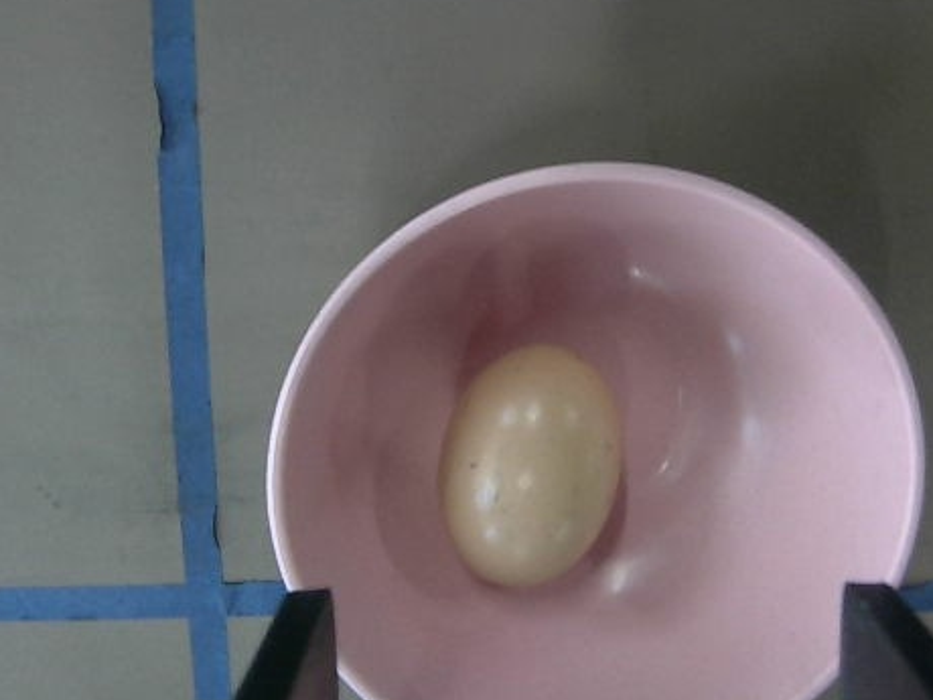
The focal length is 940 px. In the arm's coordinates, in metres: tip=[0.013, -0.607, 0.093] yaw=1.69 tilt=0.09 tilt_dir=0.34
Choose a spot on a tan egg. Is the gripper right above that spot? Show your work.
Tan egg: pixel (532, 441)
Spot straight below the gripper: (558, 491)
Offset right in the picture ≈ -0.006 m
Offset up in the picture ≈ 0.011 m
Picture right, in the arm's axes = (cos(yaw), sin(yaw)) = (cos(1.69), sin(1.69)) = (-0.119, 0.993)
Picture up, in the arm's axes = (-sin(yaw), cos(yaw)) = (-0.993, -0.119)
Move = offset right × picture right + offset up × picture up = -0.006 × (-0.119, 0.993) + 0.011 × (-0.993, -0.119) = (-0.010, -0.007) m
New position = tip + move = (0.013, -0.607) + (-0.010, -0.007) = (0.003, -0.614) m
Length of the move = √((-0.010)² + (-0.007)²) = 0.012 m
Lined up (within 0.02 m)? 0.012 < 0.02, so yes
